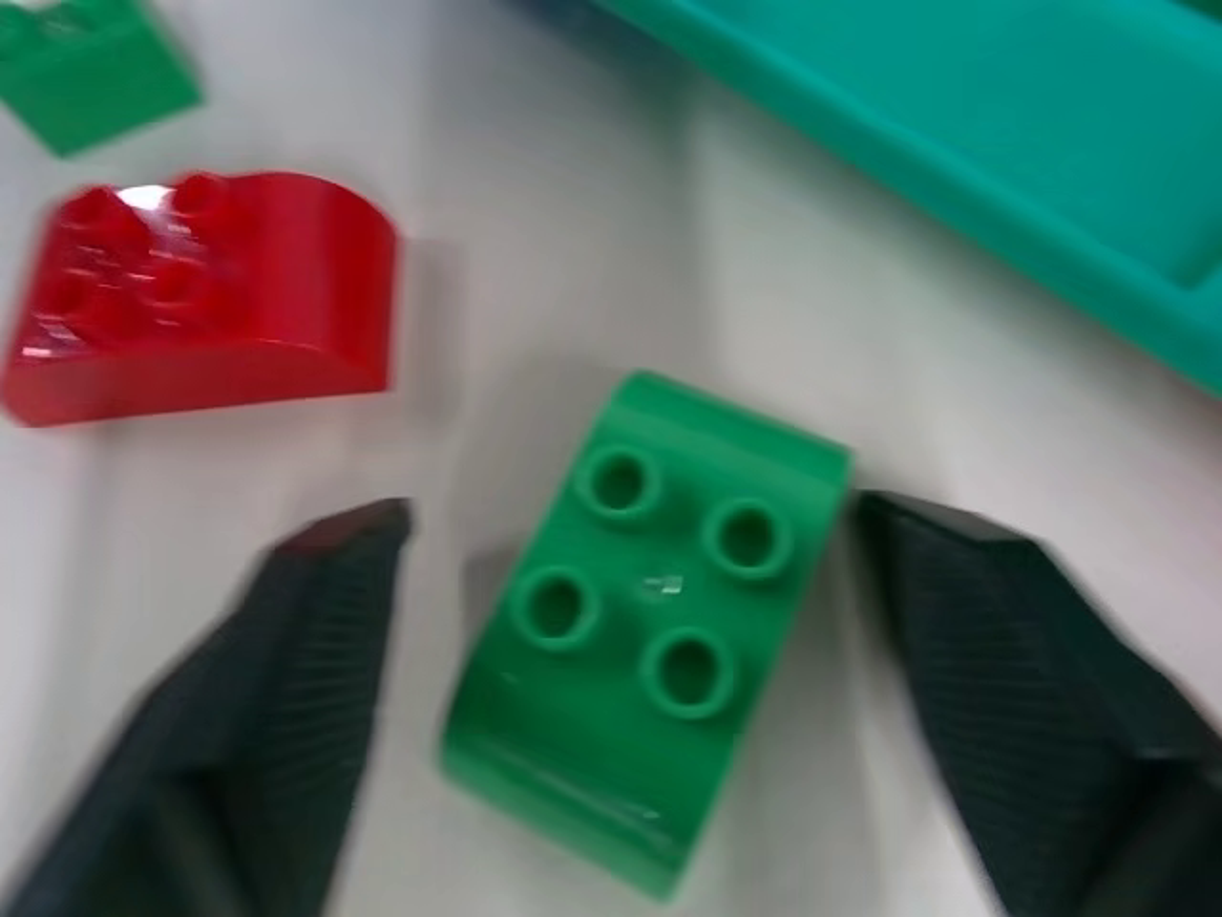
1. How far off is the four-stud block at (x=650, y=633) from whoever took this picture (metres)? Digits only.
0.083
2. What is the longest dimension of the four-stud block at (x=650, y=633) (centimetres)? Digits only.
5.4
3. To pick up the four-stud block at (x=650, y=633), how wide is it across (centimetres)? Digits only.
3.1
